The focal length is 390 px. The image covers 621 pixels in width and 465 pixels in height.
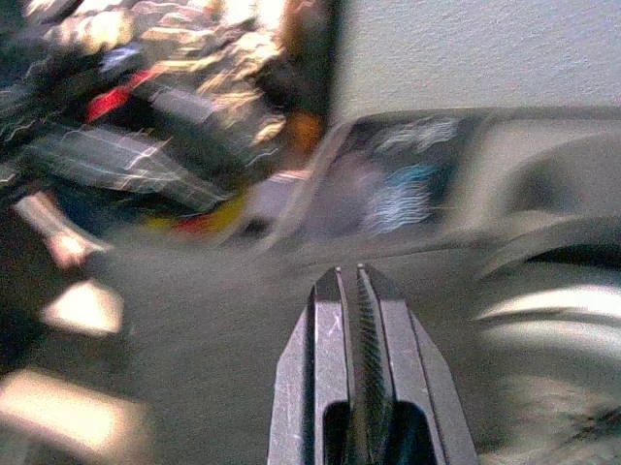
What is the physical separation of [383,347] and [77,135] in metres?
0.134

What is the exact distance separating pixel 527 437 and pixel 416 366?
0.321 ft

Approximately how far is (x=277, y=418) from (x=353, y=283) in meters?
0.045

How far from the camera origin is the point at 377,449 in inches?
3.11

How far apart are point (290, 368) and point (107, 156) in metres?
0.113

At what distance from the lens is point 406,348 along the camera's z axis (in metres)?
0.074

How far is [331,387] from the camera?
2.75 inches

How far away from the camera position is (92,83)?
5.91 inches

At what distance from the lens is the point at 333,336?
0.077m

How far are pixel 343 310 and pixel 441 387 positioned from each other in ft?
0.082

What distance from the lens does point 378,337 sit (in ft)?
0.267

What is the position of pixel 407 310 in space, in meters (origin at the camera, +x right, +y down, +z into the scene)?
(0.020, 0.017, 0.081)

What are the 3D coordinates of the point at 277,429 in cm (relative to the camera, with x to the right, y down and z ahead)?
(-0.5, 3.2, 6.3)

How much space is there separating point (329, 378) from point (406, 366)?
0.014 meters

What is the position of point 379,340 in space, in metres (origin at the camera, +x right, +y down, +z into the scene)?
(0.014, 0.023, 0.081)

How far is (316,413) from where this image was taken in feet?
0.207

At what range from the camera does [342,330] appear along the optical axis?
80mm

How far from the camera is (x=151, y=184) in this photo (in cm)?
13.9
